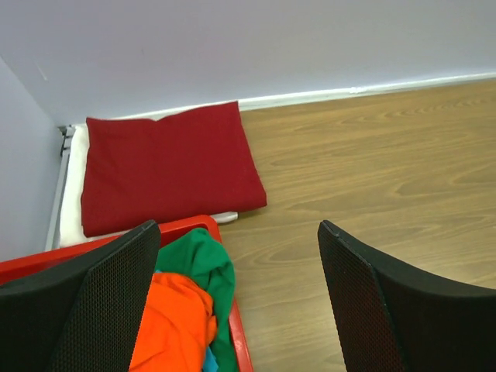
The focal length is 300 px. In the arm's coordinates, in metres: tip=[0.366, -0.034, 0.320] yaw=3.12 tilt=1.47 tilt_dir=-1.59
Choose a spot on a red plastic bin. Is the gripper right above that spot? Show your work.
Red plastic bin: pixel (18, 267)
Going straight down, the gripper lands at: (243, 321)
Gap right in the image: about -0.274 m
Gap up in the image: about 0.059 m
Image right, in the arm's axes = (cos(yaw), sin(yaw)) = (cos(3.12), sin(3.12)) = (-1.000, 0.022)
Image up, in the arm's axes = (-sin(yaw), cos(yaw)) = (-0.022, -1.000)
Move = gap right * image right + gap up * image up = -0.274 * (-1.000, 0.022) + 0.059 * (-0.022, -1.000) = (0.273, -0.065) m
New position = tip + move = (0.366, -0.034) + (0.273, -0.065) = (0.639, -0.099) m
Length of the move = sqrt(0.273^2 + (-0.065)^2) = 0.281 m
Lined up (within 0.02 m)? 0.281 >= 0.02, so no
